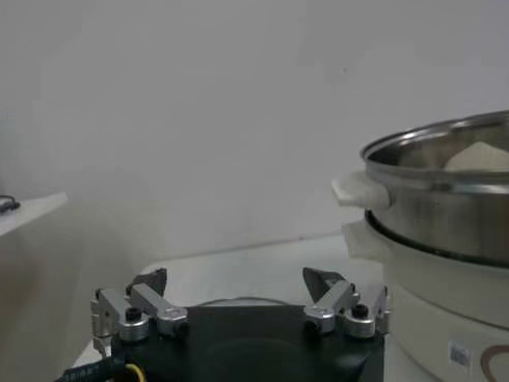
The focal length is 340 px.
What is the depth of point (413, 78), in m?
0.623
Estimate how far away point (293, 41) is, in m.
0.636
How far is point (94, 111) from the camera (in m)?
0.726
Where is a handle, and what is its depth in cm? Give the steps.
Pixel: (358, 191)
Opposite edges: (332, 189), (386, 189)
Apparent size = 386 - 332 = 54 px
True size ≈ 5.7 cm
Distance from the camera = focal length × true size / apparent size = 340 × 5.7 / 54 = 35.9 cm
